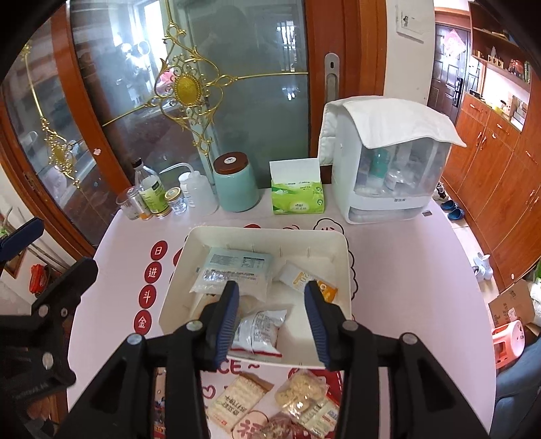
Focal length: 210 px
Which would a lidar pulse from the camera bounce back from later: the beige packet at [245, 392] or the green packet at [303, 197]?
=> the green packet
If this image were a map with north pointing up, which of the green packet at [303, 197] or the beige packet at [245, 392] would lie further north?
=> the green packet
